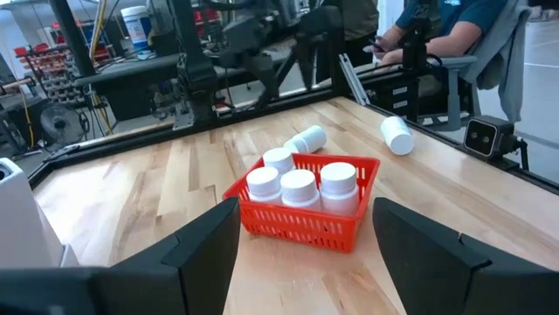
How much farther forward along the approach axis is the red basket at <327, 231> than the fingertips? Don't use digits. five inches
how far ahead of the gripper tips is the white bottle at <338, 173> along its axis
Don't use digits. seven inches
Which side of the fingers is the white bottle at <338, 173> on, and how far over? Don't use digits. two inches right
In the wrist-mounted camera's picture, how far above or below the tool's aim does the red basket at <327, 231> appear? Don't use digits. four inches down
